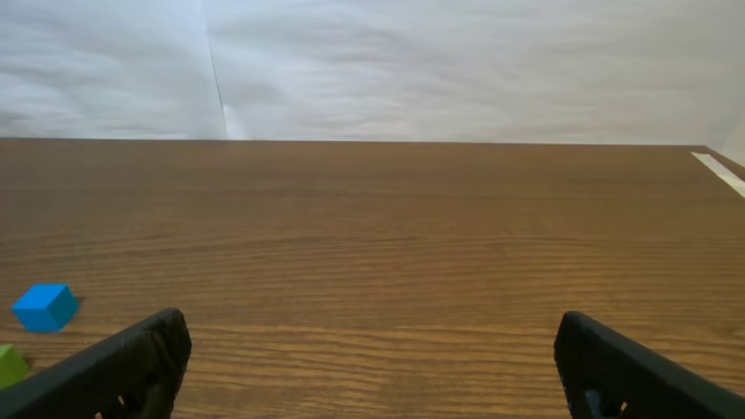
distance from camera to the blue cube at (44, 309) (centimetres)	29
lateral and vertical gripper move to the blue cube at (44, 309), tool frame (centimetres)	left: 26; down: 13
